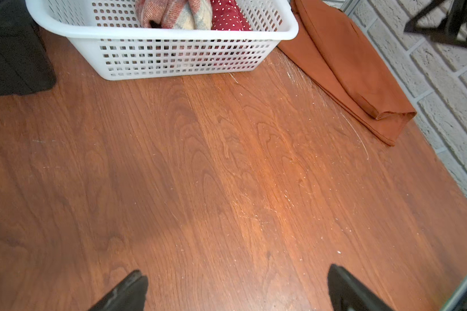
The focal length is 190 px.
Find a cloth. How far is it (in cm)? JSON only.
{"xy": [332, 50], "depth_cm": 50.3}
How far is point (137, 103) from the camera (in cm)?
29.8
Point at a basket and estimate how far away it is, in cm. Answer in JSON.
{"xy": [126, 50], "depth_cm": 24.1}
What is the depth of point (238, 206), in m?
0.29
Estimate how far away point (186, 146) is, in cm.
29.9
